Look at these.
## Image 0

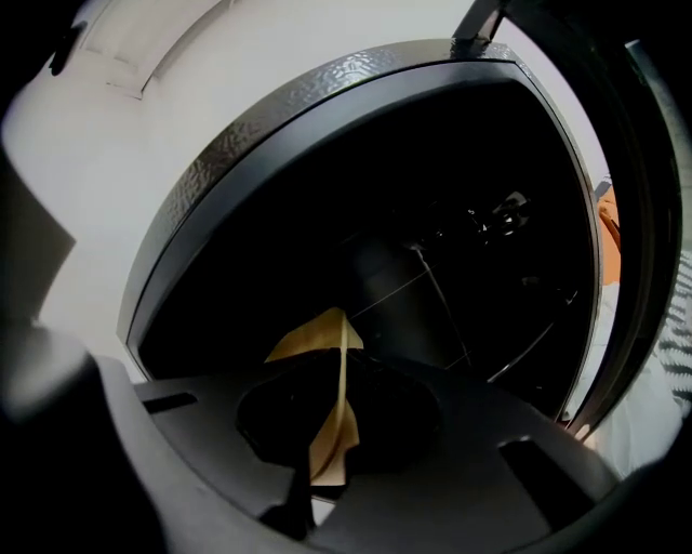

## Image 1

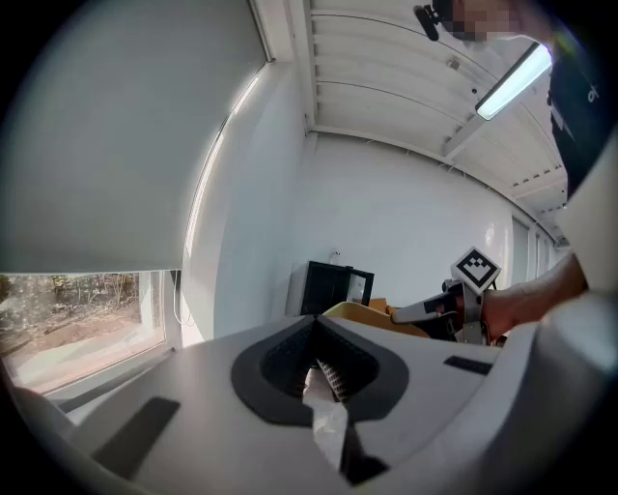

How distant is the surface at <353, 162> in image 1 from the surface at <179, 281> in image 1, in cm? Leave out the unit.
210.3

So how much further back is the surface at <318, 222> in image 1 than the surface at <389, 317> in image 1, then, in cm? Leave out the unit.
145.9

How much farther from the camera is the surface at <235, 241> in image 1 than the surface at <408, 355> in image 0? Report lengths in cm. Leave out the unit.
32.5

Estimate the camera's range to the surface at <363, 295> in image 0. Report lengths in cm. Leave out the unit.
36.4

